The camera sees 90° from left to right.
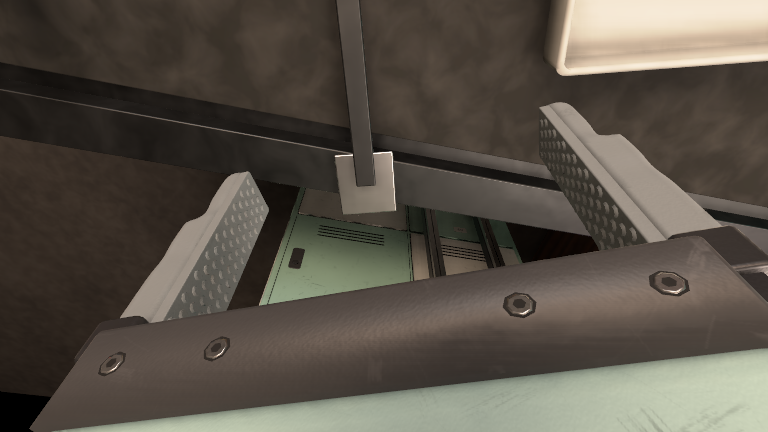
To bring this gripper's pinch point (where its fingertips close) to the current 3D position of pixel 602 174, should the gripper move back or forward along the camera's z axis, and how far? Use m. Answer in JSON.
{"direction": "back", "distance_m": 0.053}

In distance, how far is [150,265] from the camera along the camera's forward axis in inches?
65.42

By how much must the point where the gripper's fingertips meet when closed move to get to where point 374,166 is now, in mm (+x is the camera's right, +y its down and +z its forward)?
(-14, -38, 310)

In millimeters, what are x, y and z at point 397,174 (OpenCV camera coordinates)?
(17, -51, 476)

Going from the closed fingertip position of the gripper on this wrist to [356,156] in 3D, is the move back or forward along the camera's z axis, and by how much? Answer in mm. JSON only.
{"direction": "forward", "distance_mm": 300}

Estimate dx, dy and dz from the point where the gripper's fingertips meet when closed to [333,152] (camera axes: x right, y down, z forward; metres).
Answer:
(-0.063, -0.055, 0.308)

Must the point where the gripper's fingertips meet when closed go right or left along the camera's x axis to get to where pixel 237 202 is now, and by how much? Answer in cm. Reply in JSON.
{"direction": "left", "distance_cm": 5.6}

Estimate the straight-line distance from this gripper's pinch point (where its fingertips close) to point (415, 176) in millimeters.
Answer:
330

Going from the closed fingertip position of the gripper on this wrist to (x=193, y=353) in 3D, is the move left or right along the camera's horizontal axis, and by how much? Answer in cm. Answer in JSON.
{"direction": "left", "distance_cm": 3.6}

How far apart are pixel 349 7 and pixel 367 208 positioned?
0.225 meters

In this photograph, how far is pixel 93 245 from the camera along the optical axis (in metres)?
1.600

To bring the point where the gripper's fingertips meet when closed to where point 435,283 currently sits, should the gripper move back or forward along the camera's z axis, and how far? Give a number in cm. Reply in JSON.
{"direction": "back", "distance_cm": 8.5}

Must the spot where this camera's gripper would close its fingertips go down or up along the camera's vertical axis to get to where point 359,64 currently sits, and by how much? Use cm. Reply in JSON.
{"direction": "up", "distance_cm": 13.7}

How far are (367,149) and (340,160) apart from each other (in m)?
0.036

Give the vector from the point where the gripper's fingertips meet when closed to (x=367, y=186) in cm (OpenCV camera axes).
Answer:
(-2.3, -1.6, 32.5)

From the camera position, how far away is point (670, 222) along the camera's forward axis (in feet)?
0.261

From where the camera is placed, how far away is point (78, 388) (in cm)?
6.7

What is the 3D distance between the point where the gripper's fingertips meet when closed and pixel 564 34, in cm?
31.1

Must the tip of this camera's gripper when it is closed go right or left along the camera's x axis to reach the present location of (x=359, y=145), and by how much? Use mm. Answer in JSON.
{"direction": "left", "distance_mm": 31}
